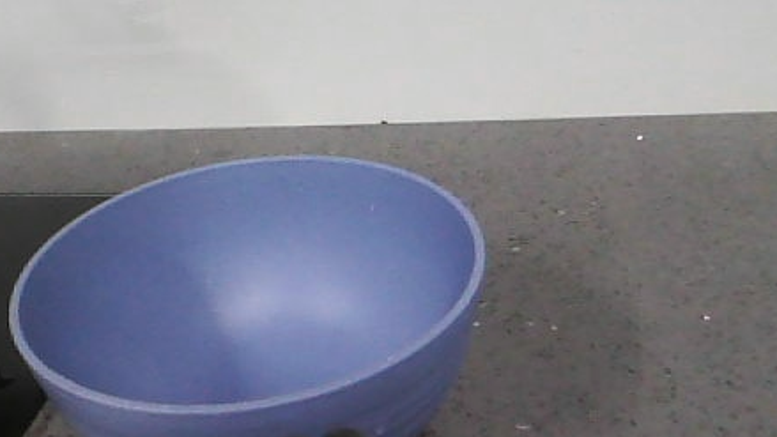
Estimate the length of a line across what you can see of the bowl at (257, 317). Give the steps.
Physical span ≈ 13.1 cm
Edges: (44, 389), (486, 254)
Span in the image = √((486 - 44)² + (389 - 254)²) = 462 px
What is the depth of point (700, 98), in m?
0.52
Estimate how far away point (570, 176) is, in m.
0.45
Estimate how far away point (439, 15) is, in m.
0.51
